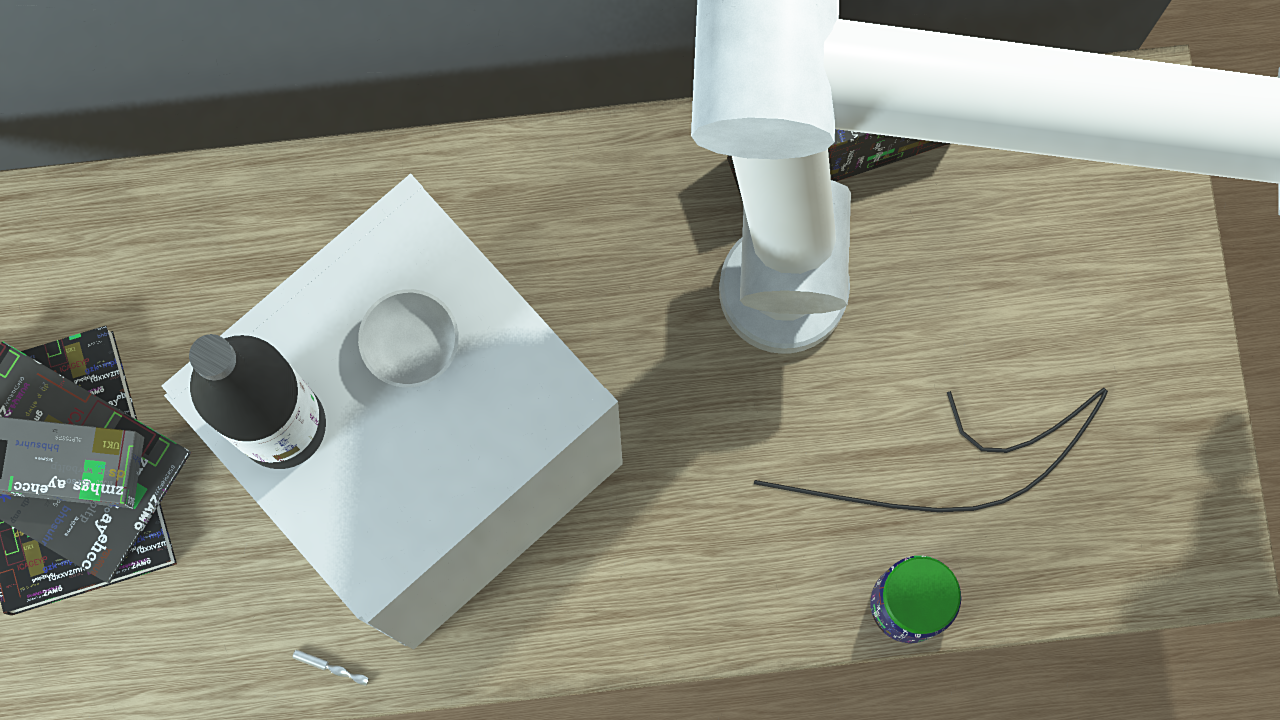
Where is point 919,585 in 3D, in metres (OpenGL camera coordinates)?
(0.263, -0.213, -2.060)

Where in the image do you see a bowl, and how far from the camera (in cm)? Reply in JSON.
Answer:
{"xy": [408, 338], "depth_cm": 184.0}

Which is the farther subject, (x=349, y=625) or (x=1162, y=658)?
(x=1162, y=658)

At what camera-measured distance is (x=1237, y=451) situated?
2192 mm

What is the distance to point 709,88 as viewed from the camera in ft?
4.920

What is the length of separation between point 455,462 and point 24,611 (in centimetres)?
59.1

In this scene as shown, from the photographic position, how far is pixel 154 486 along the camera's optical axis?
7.041 ft

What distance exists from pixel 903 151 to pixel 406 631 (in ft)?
2.291

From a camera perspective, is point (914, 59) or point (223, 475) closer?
point (914, 59)

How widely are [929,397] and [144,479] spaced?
0.785 metres

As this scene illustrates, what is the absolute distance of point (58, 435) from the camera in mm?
2116

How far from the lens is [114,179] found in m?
2.249

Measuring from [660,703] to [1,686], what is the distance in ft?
3.025

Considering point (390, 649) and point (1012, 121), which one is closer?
point (1012, 121)

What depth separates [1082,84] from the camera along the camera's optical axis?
1541 mm

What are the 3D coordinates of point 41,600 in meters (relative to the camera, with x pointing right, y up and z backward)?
(-0.586, -0.235, -2.138)

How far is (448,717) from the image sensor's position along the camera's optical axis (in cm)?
278.7

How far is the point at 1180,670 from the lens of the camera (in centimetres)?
279.6
